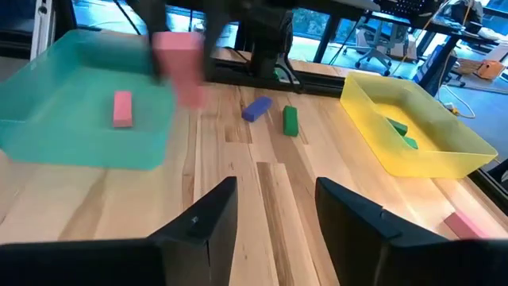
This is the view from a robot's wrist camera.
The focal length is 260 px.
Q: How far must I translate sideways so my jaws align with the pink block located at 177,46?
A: 6.1 cm left
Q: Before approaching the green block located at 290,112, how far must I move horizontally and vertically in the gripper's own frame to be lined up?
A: 4.4 cm right, then 5.9 cm down
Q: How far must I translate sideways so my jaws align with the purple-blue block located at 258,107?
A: 1.5 cm left
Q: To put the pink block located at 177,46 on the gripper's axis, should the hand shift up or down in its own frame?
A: up
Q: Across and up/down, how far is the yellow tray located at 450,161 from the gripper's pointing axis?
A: 29.9 cm right, then 11.9 cm down
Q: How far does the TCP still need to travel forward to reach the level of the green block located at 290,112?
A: 37.3 cm
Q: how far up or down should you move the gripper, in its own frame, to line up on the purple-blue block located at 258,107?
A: 5.0 cm down
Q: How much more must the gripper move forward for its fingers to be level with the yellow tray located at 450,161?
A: 28.4 cm
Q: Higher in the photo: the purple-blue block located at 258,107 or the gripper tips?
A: the purple-blue block located at 258,107
